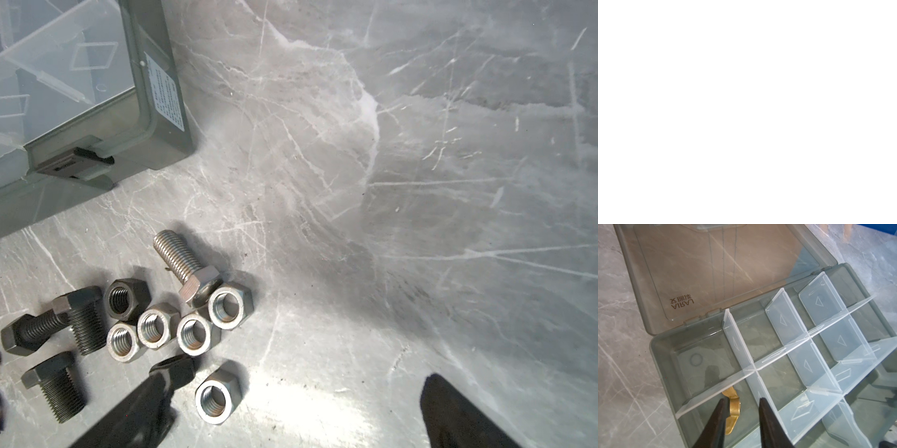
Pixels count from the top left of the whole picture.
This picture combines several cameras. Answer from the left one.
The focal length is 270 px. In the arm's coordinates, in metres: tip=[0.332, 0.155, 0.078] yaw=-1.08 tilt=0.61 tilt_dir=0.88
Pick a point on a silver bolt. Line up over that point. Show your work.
Silver bolt: pixel (184, 264)
Where the gripper would land: (319, 336)
Gap right in the picture ≈ -0.078 m
Gap up in the picture ≈ 0.039 m
Picture right, in the arm's axes = (cos(yaw), sin(yaw)) = (cos(-1.08), sin(-1.08)) = (0.471, -0.882)
Picture up, in the arm's axes = (-sin(yaw), cos(yaw)) = (0.882, 0.471)
Move = gap right × picture right + gap up × picture up = -0.078 × (0.471, -0.882) + 0.039 × (0.882, 0.471) = (-0.002, 0.087) m
Goal = tip + move = (0.332, 0.155) + (-0.002, 0.087) = (0.330, 0.242) m
Distance to move = √((-0.002)² + 0.087²) = 0.087 m
Lined up to begin with (within 0.02 m)? 0.087 ≥ 0.02, so no
